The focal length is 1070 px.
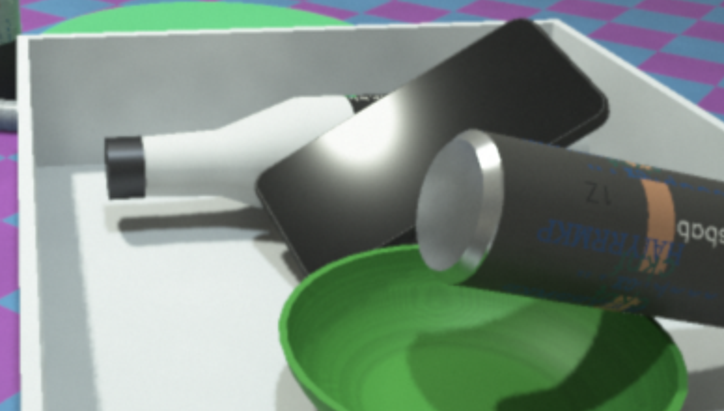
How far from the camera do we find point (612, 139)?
56.4cm

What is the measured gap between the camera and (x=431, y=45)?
1.980 ft

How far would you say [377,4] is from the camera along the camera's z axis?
0.926 metres

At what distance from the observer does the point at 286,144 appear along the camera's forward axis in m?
0.497

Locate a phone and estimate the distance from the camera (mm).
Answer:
(403,133), 479 mm

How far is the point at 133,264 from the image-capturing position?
0.477 meters

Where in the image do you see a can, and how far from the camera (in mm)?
(612,234), 362 mm

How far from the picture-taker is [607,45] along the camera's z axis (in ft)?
2.798

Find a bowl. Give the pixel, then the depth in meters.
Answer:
[476,374], 0.414 meters

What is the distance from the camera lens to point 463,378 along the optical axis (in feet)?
1.348

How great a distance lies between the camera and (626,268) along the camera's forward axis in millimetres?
367
